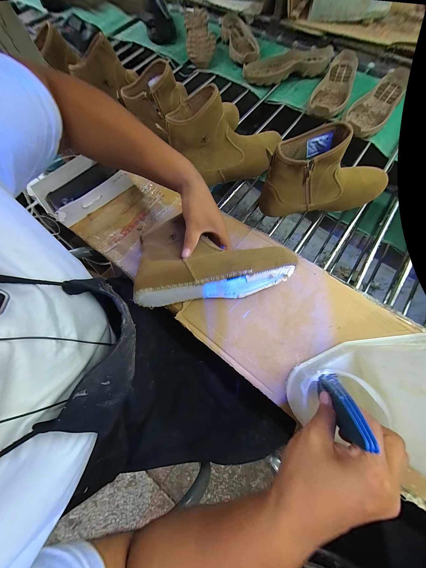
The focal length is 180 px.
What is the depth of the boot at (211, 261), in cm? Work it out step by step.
Edge pixels: (135, 274), (297, 258)
True span ≈ 27.3 cm
Span in the image = √((297 - 135)² + (274 - 258)²) = 163 px
Distance = focal length · true span / span in the image = 180 · 27.3 / 163 = 30.1 cm
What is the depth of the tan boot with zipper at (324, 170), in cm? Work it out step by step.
Edge pixels: (265, 176), (388, 176)
True span ≈ 24.7 cm
Span in the image = 388 - 265 = 123 px
Distance = focal length · true span / span in the image = 180 · 24.7 / 123 = 36.1 cm
